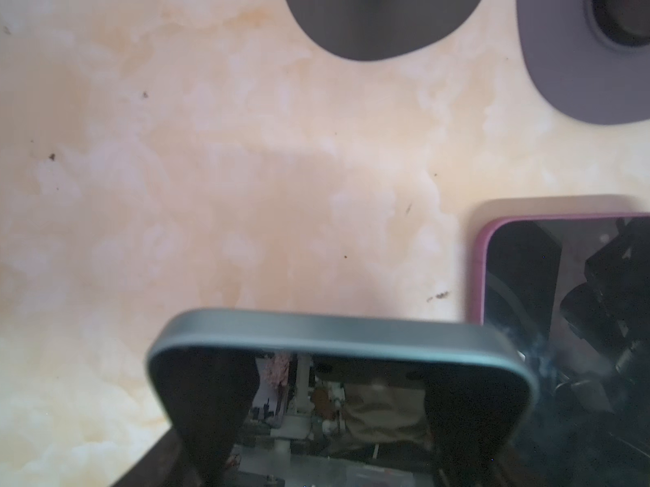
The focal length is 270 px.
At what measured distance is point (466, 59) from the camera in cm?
10.4

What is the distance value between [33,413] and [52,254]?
7.0 cm

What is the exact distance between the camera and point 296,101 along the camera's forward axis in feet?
0.36

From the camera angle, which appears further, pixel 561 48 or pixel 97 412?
pixel 97 412

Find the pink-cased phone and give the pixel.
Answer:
(577,294)

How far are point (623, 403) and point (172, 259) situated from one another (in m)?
0.19

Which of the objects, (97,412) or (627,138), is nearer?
(627,138)

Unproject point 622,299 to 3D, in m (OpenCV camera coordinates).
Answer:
(0.114, 0.020, 0.103)

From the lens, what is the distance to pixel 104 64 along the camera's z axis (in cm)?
11.1

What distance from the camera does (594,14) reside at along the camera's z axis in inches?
3.90

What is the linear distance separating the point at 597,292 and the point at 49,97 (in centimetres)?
23.0

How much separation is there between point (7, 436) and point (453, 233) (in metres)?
0.22

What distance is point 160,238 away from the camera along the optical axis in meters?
0.12

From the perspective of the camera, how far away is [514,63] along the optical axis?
0.340 feet

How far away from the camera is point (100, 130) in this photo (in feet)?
0.37

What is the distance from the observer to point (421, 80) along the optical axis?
106mm

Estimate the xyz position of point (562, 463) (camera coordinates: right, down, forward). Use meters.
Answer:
(0.096, 0.083, 0.109)
